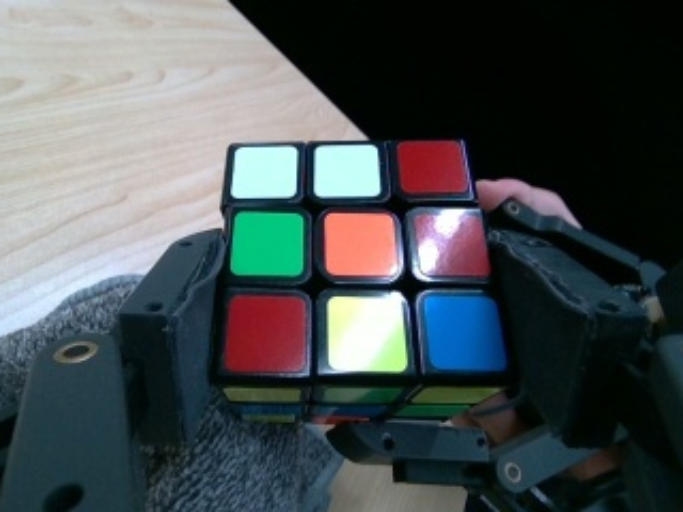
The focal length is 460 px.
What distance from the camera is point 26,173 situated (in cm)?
21.8

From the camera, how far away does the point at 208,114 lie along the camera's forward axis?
1.162ft

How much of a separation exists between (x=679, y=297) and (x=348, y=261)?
11.0 cm

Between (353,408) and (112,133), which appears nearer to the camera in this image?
(353,408)

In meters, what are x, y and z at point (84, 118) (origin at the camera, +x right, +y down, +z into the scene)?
(-0.154, -0.083, 0.267)

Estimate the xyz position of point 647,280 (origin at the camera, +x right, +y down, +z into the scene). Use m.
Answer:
(0.106, 0.009, 0.168)

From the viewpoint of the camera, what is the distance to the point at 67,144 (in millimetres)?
246

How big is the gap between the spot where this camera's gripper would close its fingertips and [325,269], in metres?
0.02

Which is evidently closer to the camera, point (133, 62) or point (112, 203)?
point (112, 203)

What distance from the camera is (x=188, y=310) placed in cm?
7.5

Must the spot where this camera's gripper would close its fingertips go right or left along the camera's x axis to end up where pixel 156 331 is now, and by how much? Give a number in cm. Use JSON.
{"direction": "left", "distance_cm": 3.0}

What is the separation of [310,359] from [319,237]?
0.03 meters

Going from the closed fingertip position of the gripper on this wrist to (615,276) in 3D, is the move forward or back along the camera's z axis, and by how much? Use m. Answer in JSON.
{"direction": "forward", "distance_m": 0.063}

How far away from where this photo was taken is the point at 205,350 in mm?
86

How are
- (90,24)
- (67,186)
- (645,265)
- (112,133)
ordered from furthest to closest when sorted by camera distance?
(90,24) > (112,133) > (67,186) > (645,265)

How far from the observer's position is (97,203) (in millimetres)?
235

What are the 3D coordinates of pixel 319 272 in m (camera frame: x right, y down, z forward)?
(-0.005, 0.003, 0.097)

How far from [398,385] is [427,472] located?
0.06 metres

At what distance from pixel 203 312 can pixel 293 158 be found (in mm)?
49

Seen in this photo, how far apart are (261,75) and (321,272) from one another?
1.359ft

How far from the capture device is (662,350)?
6.8cm

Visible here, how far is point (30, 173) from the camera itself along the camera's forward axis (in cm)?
22.0

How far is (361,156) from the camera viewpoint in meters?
0.12

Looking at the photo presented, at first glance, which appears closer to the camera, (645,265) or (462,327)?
(462,327)

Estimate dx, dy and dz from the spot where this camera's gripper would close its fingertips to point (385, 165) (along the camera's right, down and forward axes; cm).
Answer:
(0.9, -2.5, 0.5)

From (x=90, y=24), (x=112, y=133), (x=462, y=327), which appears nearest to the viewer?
(x=462, y=327)

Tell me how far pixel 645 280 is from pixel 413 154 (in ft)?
0.34
